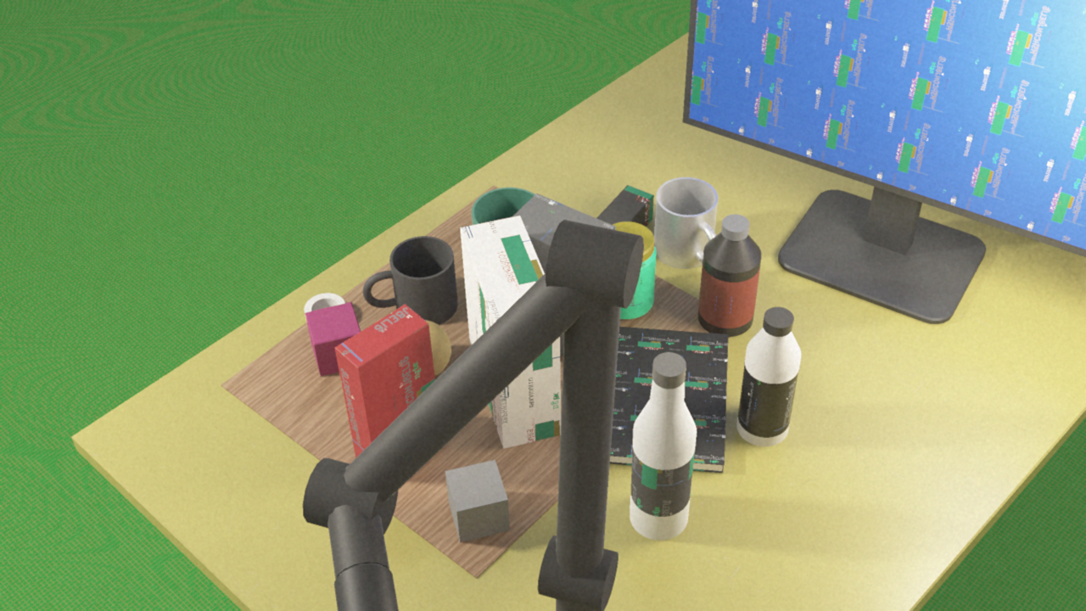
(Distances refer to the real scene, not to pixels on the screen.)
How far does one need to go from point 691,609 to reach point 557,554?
230 millimetres

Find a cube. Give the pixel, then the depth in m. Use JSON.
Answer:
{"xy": [331, 333], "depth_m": 1.482}

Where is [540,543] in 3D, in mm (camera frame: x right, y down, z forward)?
(-2, 242, 1344)

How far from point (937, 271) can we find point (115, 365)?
1823 mm

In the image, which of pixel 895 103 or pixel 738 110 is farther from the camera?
pixel 738 110

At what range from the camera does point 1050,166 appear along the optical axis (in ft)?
4.68

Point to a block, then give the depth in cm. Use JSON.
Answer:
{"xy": [478, 501], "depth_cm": 131.6}

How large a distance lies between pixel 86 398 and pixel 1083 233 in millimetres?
2004

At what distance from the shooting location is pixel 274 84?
349.2cm

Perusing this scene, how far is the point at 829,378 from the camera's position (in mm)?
1495

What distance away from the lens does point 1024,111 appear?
4.601ft

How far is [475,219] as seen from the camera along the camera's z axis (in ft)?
5.16

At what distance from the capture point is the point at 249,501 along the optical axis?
4.558ft

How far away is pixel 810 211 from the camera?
1.68 m

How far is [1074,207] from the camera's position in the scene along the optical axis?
1443 millimetres

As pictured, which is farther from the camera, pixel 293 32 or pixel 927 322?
pixel 293 32

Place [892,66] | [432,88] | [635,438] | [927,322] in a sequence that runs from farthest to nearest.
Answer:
1. [432,88]
2. [927,322]
3. [892,66]
4. [635,438]

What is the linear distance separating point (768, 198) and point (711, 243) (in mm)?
262

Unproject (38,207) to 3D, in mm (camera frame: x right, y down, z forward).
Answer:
(-1201, -233, 3154)
